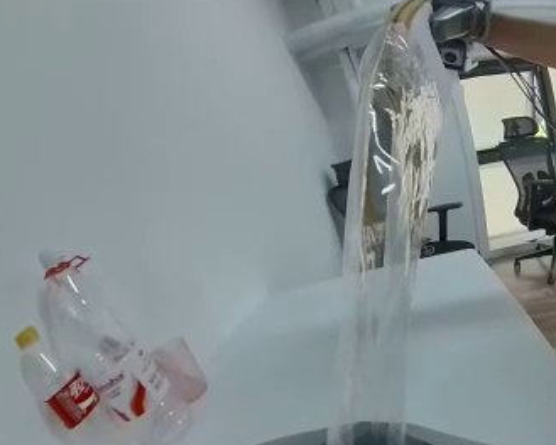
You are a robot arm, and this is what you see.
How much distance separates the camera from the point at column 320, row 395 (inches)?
About 10.8 inches.
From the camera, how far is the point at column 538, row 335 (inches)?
About 7.0 inches.
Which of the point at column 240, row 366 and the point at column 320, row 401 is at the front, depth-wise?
The point at column 320, row 401.
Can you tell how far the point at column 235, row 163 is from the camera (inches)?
About 33.2 inches.
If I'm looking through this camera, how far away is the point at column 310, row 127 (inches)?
About 66.9 inches.
